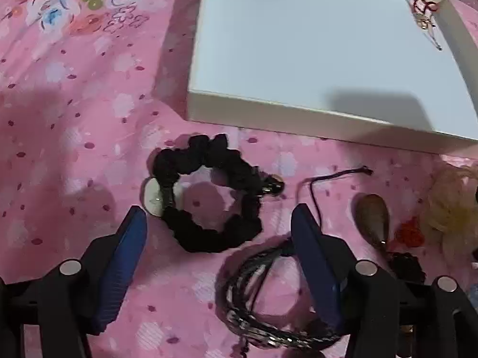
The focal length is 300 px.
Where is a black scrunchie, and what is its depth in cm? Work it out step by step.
Location: (211, 153)
Edges: (158, 153), (256, 235)
Span in pixels = √((256 − 158)² + (235 − 153)²) = 128 px
Actual span ≈ 7.0 cm
Distance from the camera = focal length × actual span ÷ span in pixels = 300 × 7.0 ÷ 128 = 16.4 cm
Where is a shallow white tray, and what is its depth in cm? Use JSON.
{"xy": [336, 58], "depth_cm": 22.8}
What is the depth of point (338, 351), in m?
0.131
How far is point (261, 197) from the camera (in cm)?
16.5
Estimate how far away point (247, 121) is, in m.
0.180
